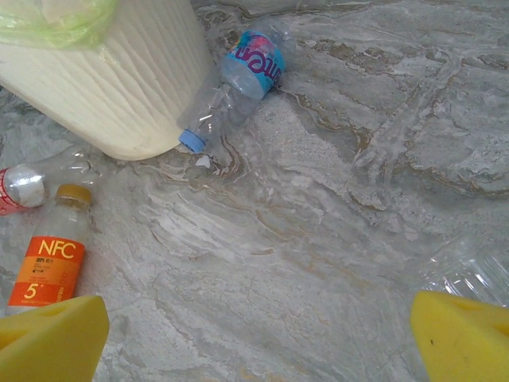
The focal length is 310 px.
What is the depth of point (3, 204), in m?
0.41
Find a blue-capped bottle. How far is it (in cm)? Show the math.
Pixel: (253, 65)
Edges: (215, 69), (257, 103)
Span in pixels = √((257 - 215)² + (103 - 69)²) = 54 px
Physical span ≈ 6.9 cm
Distance = focal length × physical span / span in pixels = 310 × 6.9 / 54 = 39.6 cm
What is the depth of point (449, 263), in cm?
28.1
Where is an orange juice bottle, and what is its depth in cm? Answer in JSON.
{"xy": [48, 274], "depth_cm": 33.3}
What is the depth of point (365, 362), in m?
0.27
